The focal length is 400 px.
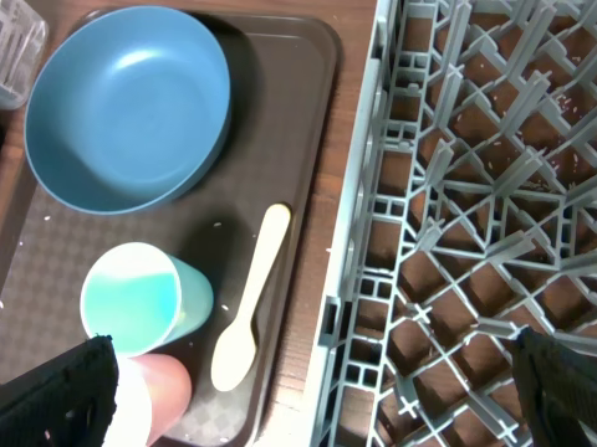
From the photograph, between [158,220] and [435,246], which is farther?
[158,220]

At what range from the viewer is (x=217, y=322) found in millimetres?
348

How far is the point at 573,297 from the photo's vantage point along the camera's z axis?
29.6cm

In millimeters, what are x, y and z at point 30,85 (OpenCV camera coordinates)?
(-295, -153, 446)

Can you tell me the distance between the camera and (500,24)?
1.144 ft

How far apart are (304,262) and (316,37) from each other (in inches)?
8.59

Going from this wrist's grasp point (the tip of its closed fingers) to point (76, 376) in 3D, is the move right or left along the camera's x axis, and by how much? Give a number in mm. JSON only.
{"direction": "left", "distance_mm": 46}

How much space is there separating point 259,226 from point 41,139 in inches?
8.75

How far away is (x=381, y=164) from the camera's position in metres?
0.347

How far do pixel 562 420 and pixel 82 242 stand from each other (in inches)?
16.18

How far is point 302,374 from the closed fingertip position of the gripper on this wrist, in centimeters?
24.8

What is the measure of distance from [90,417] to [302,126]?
0.318m

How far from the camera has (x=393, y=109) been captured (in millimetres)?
354

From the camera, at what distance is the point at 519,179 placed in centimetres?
27.3

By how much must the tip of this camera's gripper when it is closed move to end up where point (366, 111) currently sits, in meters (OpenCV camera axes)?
(0.042, -0.107, 0.166)

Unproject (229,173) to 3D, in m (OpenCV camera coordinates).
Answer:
(-0.064, -0.047, 0.377)

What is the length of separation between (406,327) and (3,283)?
0.386 m

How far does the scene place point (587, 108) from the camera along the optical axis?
1.045 ft

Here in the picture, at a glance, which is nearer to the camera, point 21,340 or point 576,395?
point 576,395

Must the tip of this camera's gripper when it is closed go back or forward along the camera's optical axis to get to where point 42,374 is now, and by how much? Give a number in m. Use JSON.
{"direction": "back", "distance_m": 0.020}

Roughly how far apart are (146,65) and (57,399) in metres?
0.409

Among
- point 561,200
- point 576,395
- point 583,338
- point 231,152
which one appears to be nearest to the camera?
point 576,395

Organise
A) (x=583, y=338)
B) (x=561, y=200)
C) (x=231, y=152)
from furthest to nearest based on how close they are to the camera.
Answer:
(x=231, y=152) → (x=561, y=200) → (x=583, y=338)

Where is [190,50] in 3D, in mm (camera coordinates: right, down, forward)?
(-104, -168, 391)

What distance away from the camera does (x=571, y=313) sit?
29.5 cm

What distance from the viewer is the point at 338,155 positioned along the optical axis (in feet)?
1.178
